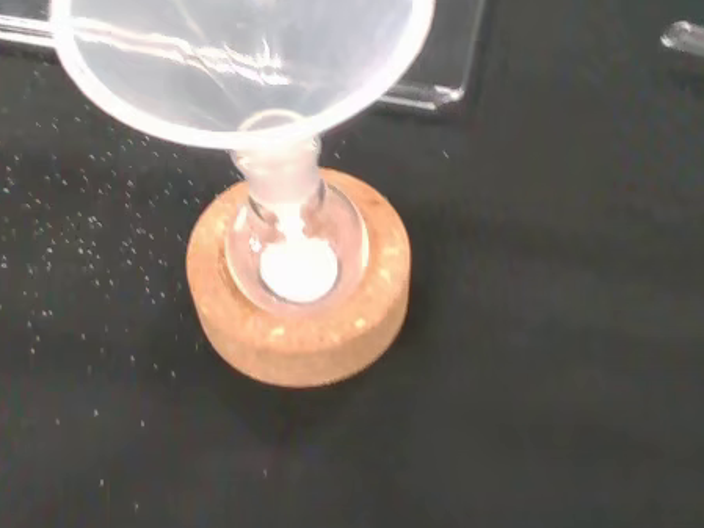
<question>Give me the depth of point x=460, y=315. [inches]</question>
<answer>14.2 inches</answer>
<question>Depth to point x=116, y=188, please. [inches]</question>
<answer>15.4 inches</answer>
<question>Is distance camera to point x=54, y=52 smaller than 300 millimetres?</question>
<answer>Nope</answer>
